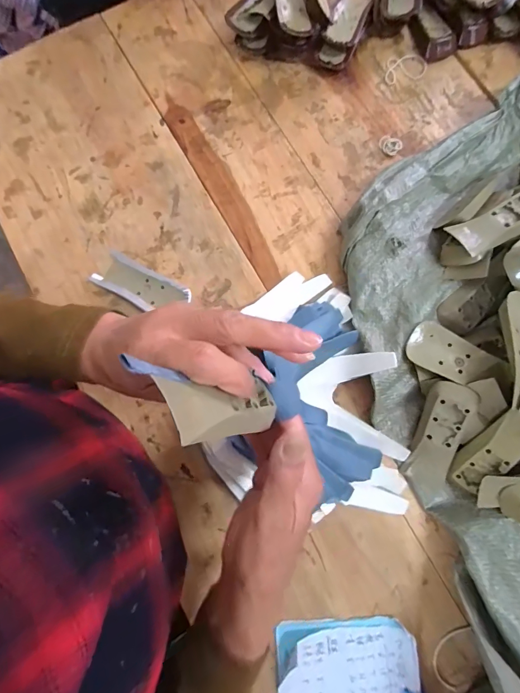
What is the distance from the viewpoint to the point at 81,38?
0.46m

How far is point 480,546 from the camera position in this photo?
1.084 ft

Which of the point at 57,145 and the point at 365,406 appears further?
the point at 57,145

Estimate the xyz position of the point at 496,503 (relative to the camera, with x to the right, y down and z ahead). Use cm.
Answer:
(22.7, 14.8, 33.7)

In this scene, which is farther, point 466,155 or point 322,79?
point 322,79

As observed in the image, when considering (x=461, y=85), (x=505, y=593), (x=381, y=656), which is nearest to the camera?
(x=505, y=593)

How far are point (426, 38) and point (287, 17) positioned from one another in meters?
0.19

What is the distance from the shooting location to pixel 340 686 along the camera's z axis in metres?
0.36

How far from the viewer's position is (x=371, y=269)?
1.208 ft

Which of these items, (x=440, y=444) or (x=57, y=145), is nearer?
(x=440, y=444)

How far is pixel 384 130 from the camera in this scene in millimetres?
425

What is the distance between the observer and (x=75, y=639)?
169 millimetres

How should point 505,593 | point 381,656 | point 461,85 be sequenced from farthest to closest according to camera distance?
1. point 461,85
2. point 381,656
3. point 505,593

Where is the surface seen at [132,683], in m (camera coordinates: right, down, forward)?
(-0.068, 0.182, 0.209)

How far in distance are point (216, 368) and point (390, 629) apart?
0.35 metres

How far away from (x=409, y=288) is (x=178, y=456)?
305 mm

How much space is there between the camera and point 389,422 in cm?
37.3

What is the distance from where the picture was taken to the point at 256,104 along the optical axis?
0.44 m

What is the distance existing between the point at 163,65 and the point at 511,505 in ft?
2.12

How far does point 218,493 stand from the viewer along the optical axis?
384 millimetres

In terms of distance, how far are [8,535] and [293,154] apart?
0.44m

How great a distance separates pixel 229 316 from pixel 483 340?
0.30m

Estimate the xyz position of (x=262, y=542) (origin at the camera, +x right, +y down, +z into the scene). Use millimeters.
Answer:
(3, 116, 221)
